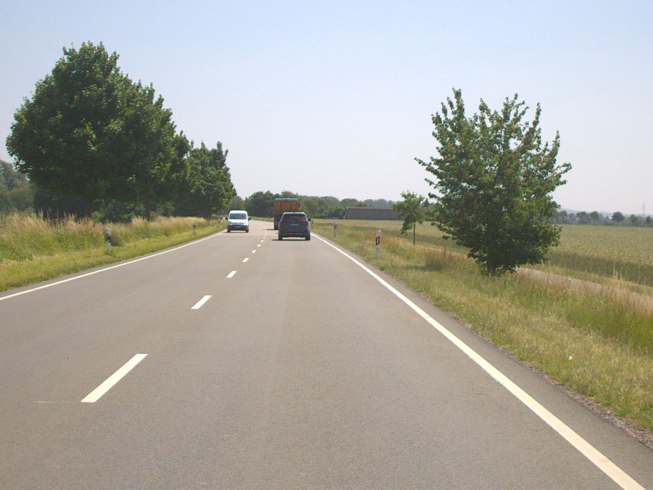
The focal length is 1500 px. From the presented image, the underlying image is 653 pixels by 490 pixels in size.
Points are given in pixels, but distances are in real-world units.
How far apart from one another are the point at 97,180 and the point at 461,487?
5762 cm

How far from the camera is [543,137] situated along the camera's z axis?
1776 inches

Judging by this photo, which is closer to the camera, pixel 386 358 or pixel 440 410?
pixel 440 410

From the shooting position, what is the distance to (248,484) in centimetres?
851

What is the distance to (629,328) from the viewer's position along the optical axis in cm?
2019

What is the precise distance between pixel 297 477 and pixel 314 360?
704 centimetres

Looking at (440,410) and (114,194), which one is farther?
(114,194)

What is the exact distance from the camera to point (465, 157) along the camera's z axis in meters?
45.1

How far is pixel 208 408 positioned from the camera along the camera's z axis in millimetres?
11938

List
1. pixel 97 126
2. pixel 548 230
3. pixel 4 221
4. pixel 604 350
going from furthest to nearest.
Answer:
pixel 97 126 → pixel 548 230 → pixel 4 221 → pixel 604 350

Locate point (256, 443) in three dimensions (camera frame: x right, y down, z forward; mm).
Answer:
(-469, 1326, 10125)

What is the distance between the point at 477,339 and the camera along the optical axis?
18.7 m

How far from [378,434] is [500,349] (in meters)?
6.90

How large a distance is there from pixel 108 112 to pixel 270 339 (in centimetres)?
4620

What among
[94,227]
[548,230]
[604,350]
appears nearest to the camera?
[604,350]

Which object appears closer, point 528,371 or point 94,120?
point 528,371

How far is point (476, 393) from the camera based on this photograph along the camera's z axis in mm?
12966

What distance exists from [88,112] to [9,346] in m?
47.6

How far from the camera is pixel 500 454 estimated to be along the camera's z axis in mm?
9775

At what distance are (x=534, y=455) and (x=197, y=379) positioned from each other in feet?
16.6

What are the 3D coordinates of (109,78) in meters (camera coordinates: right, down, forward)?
(-9.27, -7.05, 64.01)

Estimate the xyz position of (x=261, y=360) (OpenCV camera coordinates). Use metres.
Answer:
(-0.68, 1.21, 15.79)

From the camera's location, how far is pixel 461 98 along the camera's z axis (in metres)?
46.3
